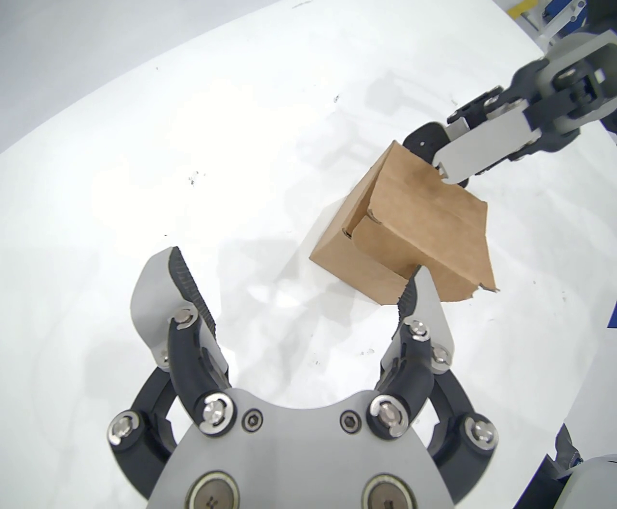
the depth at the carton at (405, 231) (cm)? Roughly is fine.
About 12 centimeters.
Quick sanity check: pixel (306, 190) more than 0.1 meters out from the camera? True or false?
True
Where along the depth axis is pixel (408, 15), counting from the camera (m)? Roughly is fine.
That's 0.30 meters.
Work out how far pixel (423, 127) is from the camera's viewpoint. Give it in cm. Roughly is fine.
Looks like 17 centimeters.
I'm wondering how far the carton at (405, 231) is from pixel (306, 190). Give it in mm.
approx 124 millimeters
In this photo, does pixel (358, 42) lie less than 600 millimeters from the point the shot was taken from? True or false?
True
